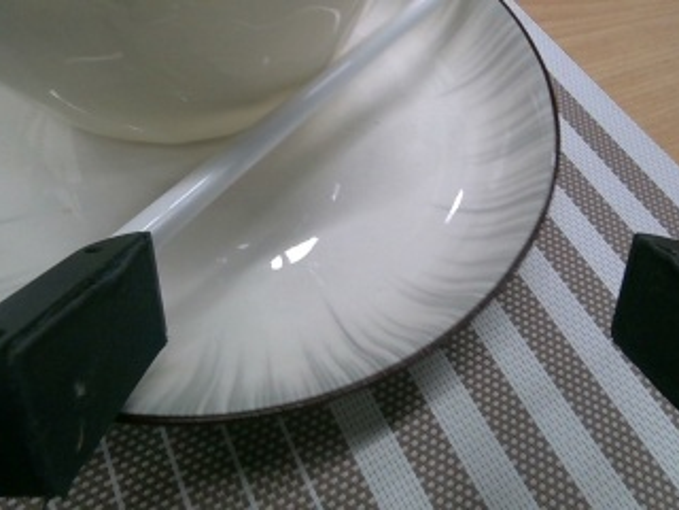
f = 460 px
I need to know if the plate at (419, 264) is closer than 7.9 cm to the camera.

no

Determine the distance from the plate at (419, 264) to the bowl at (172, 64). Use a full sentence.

Measured in 3D, the distance from the plate at (419, 264) to the bowl at (172, 64) is 7.4 cm.

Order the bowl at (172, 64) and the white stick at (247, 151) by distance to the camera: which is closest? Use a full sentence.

The bowl at (172, 64) and the white stick at (247, 151) differ in depth, and the closer of them is the bowl.

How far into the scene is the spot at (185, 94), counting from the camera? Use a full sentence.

Along the camera's viewing axis, the spot at (185, 94) is 9.5 cm out.

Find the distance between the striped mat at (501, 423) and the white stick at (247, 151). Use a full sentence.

Between the striped mat at (501, 423) and the white stick at (247, 151), the distance is 9.7 cm.

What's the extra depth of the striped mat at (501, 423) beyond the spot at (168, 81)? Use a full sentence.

Compared with the spot at (168, 81), the striped mat at (501, 423) is farther from the lens by 2.5 cm.

